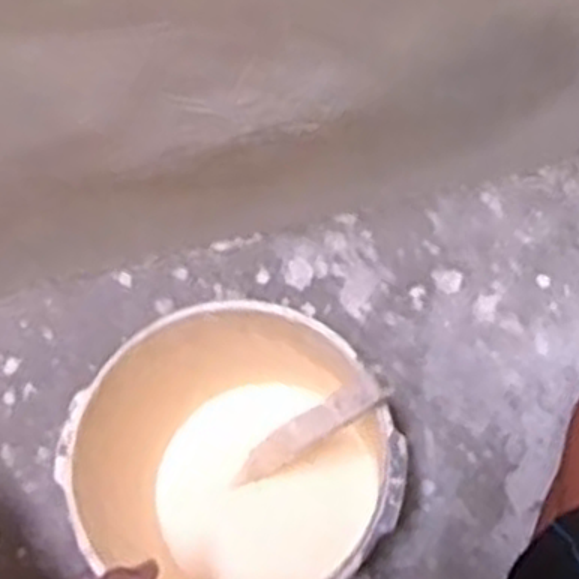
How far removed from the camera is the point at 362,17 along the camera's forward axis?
61.3 cm

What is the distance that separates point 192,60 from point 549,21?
0.228m

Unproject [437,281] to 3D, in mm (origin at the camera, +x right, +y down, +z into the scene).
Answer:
(128, -7, 913)

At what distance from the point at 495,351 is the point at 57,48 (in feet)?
1.494

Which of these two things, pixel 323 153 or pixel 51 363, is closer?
pixel 323 153

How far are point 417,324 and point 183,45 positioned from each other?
1.226 ft

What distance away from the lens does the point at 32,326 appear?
3.115ft

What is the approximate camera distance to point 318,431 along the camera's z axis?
2.443ft

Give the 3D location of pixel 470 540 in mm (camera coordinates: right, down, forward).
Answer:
(146, 202, 851)

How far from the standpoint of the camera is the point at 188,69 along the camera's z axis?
643 millimetres

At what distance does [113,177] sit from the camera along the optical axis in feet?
2.511

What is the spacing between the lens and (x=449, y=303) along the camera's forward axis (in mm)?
905

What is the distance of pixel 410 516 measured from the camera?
0.867 metres

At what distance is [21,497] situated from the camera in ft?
2.988

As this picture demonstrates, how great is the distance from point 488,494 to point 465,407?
0.074 metres

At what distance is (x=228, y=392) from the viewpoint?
0.899m

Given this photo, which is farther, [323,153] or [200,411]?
[200,411]

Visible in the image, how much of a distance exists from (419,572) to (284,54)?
44.1 centimetres

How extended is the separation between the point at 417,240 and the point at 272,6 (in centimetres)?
37.2

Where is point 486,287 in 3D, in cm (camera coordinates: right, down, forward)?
(17.0, -0.2, 90.4)
